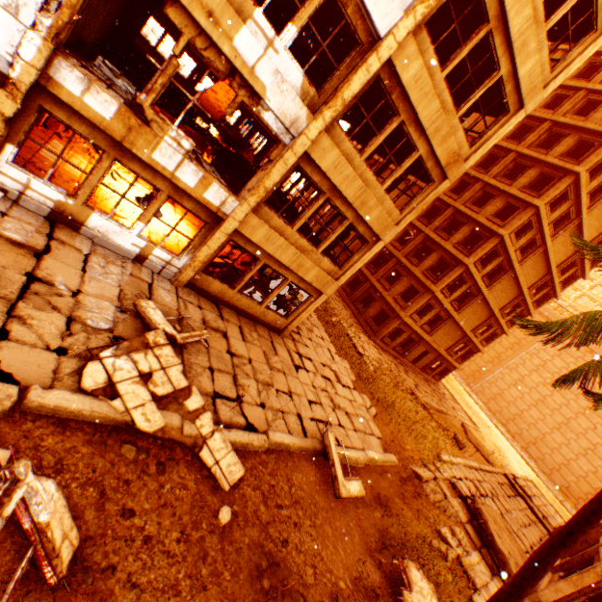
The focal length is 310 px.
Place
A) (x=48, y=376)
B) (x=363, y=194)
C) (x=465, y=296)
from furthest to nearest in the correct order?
(x=465, y=296) → (x=363, y=194) → (x=48, y=376)

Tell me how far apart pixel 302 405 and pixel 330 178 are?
7370 millimetres

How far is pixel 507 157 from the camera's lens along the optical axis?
2502 centimetres

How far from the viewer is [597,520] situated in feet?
13.3

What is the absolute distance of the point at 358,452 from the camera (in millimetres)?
10720

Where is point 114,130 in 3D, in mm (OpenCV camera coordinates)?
(-4171, -3803, 6955)

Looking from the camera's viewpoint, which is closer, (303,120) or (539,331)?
(539,331)

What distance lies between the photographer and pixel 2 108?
19.9 feet

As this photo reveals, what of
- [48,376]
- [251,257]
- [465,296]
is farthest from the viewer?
[465,296]

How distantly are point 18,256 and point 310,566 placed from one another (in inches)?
335

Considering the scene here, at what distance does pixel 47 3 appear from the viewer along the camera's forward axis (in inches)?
218

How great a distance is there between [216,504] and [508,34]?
13536 mm

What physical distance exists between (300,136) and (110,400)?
24.7 ft

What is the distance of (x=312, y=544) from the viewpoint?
6555mm

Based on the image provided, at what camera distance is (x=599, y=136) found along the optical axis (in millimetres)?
21333

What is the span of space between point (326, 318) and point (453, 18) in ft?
48.1

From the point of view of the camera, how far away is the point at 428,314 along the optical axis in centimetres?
2632

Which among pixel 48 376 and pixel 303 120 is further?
pixel 303 120

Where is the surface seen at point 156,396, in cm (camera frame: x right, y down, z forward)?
(-288, 191, 617)

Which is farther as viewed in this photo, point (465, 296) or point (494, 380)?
point (494, 380)

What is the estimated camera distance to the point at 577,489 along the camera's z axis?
41.7 metres

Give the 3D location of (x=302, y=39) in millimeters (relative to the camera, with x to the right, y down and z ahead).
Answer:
(158, -19631, 23373)

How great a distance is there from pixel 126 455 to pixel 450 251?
25.2 metres
